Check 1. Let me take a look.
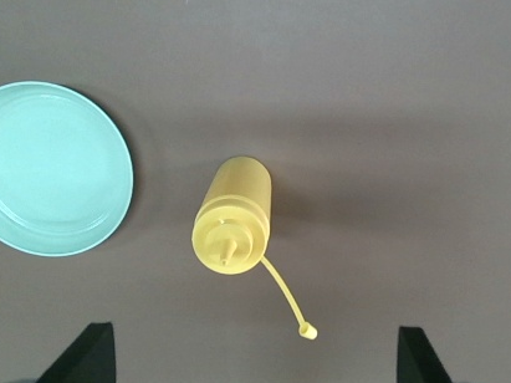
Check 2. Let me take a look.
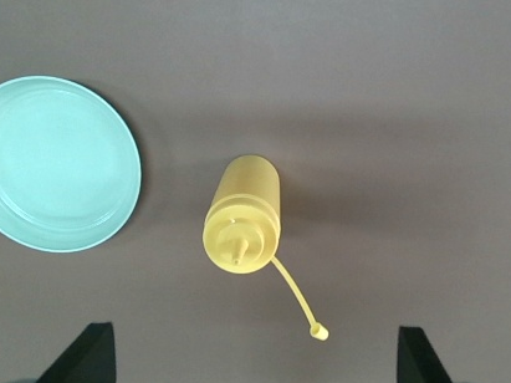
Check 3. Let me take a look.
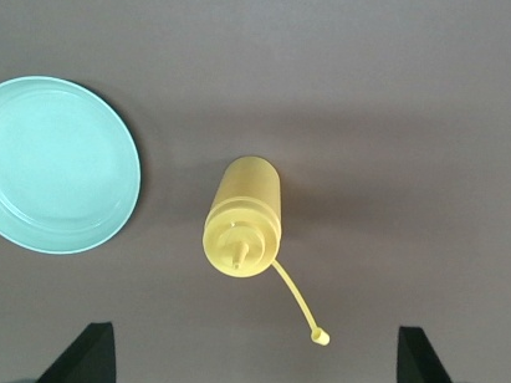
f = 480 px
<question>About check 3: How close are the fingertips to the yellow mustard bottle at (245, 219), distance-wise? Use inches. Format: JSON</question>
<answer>{"value_in": 8.7}</answer>
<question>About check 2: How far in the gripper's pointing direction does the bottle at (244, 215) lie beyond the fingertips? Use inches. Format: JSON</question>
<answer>{"value_in": 8.8}</answer>
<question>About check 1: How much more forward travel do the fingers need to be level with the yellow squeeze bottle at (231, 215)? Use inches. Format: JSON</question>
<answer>{"value_in": 9.0}</answer>
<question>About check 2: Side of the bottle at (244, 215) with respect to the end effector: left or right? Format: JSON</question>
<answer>{"value": "left"}</answer>
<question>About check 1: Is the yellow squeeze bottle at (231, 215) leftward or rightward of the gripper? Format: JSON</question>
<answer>{"value": "left"}</answer>
